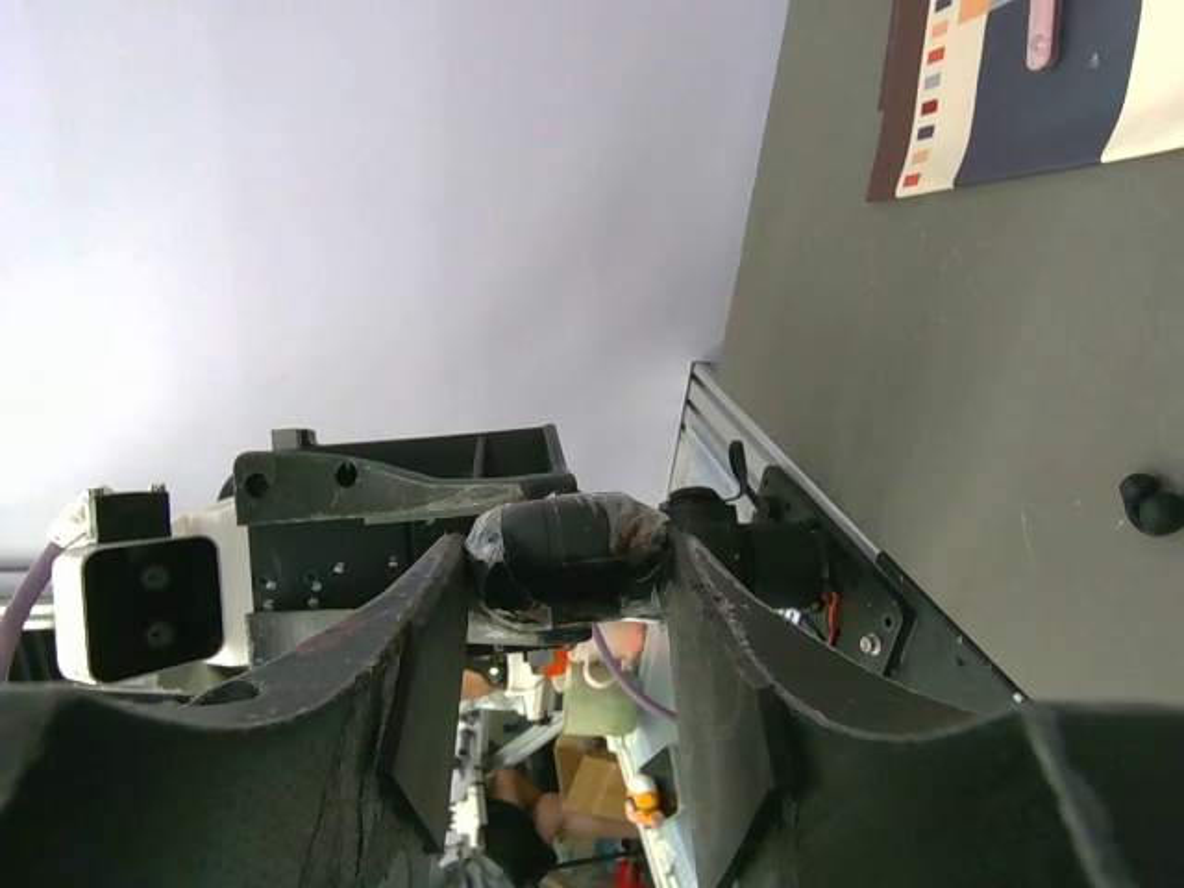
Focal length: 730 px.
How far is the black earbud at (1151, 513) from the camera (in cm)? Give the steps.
Real size ≈ 2.4 cm
Edge pixels: (1151, 476), (1151, 535)
Size in pixels = 535 - 476 = 59 px
Distance from the camera = focal length * real size / size in pixels = 730 * 2.4 / 59 = 29.7 cm
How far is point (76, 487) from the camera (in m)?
0.697
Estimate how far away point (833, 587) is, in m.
0.502
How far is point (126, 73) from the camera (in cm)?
55.8
